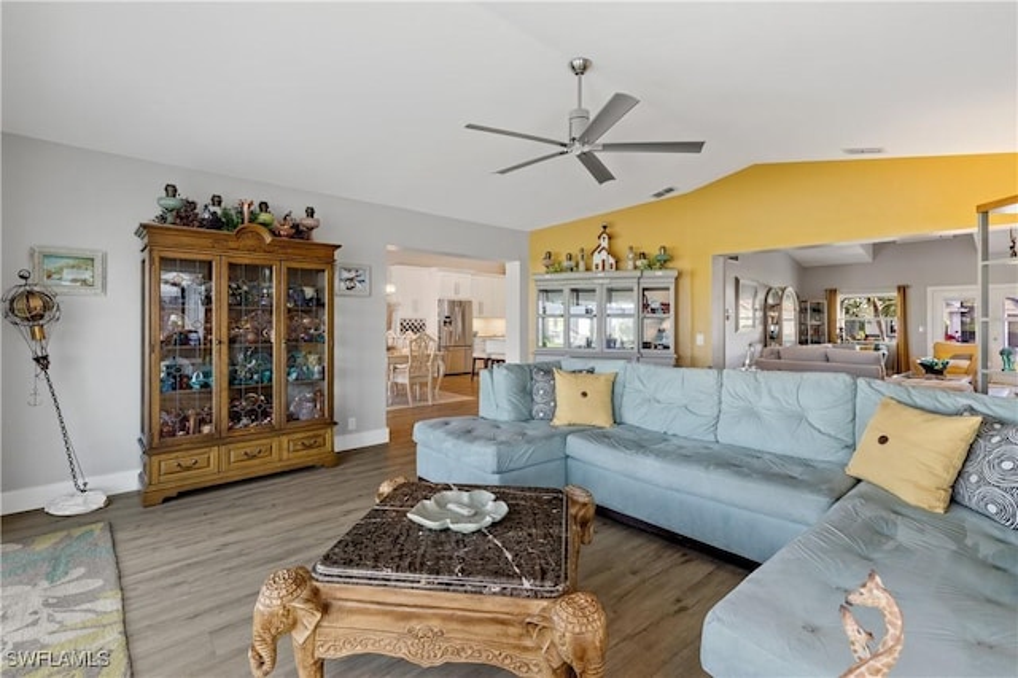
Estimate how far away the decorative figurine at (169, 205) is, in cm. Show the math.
Endpoints: (171, 183), (171, 223)
Real size ~ 30.2 cm
Size in the image = 223 - 183 = 40 px
Focal length ~ 480 px
Depth = focal length * real size / size in the image = 480 * 30.2 / 40 = 362.4 cm
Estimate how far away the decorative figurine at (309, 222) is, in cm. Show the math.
Endpoints: (315, 209), (300, 236)
Real size ~ 28.5 cm
Size in the image = sqrt((315 - 300)**2 + (236 - 209)**2) = 31 px
Depth = focal length * real size / size in the image = 480 * 28.5 / 31 = 441.3 cm
